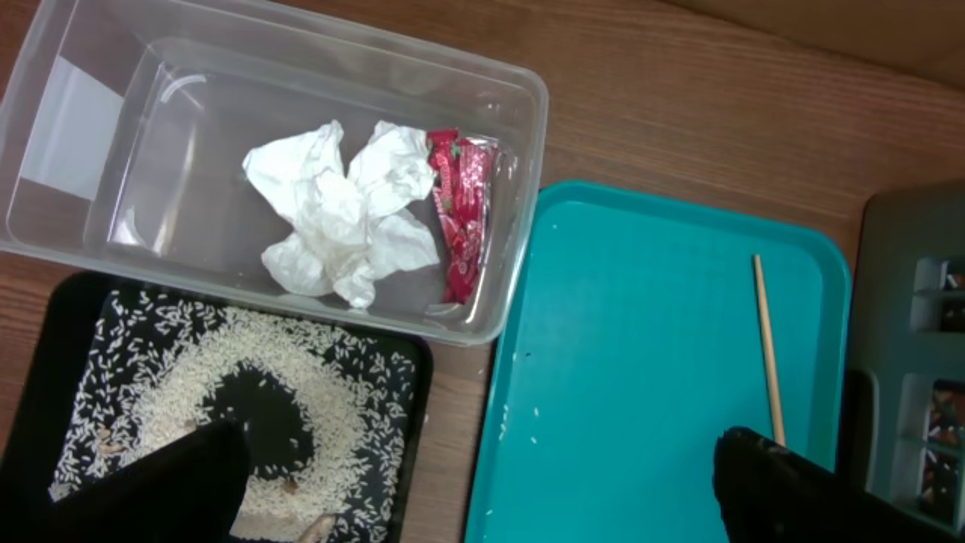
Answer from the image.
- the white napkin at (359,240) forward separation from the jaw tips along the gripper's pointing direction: 26.5 centimeters
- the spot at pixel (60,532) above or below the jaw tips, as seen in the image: below
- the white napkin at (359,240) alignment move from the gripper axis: left by 9.1 centimeters, down by 6.5 centimeters
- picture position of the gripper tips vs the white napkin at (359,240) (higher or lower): lower
